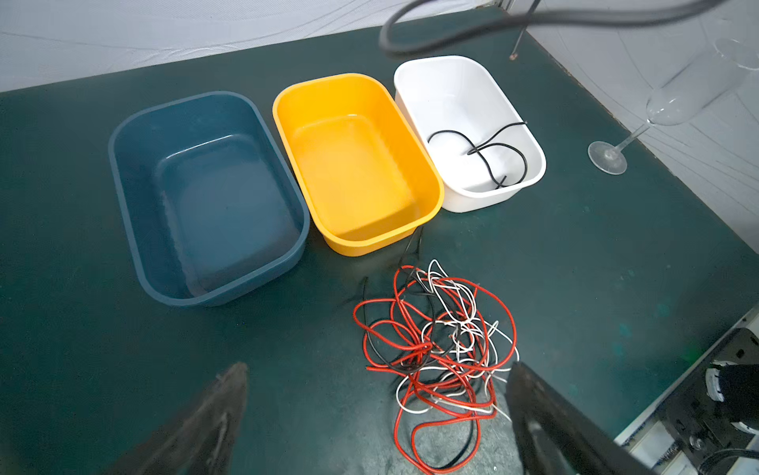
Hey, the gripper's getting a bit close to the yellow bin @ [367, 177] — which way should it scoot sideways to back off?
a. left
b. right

b.

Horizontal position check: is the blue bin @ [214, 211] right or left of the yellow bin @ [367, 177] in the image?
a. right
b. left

b.

